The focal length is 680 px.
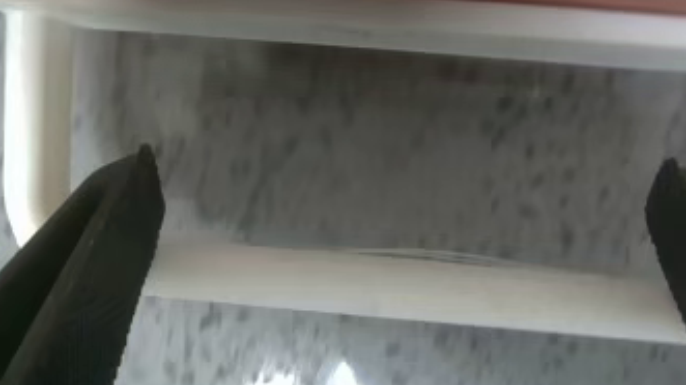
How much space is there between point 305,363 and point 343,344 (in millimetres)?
10

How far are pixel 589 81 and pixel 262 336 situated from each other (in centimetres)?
9.9

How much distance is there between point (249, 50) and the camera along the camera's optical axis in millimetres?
159

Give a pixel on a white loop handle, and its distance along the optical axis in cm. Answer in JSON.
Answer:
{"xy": [401, 276], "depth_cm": 12.8}

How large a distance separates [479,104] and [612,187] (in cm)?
3.7

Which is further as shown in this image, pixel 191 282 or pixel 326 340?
pixel 326 340

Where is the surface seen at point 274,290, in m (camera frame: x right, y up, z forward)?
(-0.013, -0.019, 0.130)

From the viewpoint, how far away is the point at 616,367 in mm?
160

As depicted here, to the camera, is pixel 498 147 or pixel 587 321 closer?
pixel 587 321

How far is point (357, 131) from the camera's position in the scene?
160 millimetres

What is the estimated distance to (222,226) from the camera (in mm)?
163

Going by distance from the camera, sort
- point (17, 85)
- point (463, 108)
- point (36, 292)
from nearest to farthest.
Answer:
1. point (36, 292)
2. point (17, 85)
3. point (463, 108)

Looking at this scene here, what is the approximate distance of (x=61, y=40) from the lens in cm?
12.5

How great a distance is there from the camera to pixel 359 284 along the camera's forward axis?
0.128 m

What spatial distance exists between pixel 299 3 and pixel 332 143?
0.058 m

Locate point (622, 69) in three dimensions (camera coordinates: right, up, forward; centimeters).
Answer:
(6.5, 2.8, 15.5)

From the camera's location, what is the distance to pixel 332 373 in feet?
0.540

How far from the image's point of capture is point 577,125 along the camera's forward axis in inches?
6.17
